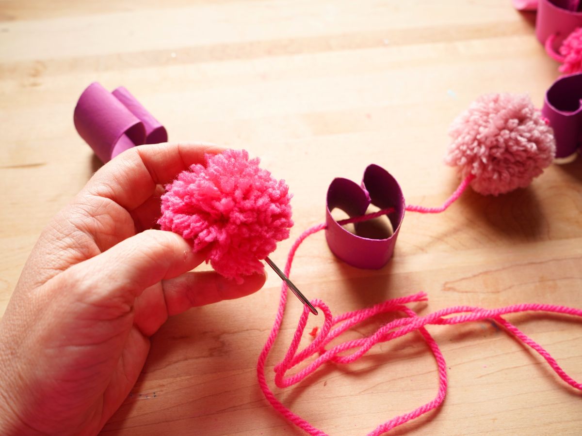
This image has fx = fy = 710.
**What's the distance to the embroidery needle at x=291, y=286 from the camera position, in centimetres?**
29.6 cm

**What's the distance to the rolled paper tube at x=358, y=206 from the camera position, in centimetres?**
33.4 cm

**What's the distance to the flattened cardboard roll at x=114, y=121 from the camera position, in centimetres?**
34.0 cm

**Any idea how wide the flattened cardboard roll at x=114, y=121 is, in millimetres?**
36 mm

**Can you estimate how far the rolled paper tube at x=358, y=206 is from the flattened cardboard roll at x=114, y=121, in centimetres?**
12.3 cm

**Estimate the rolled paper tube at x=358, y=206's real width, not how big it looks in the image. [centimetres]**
3.5 cm

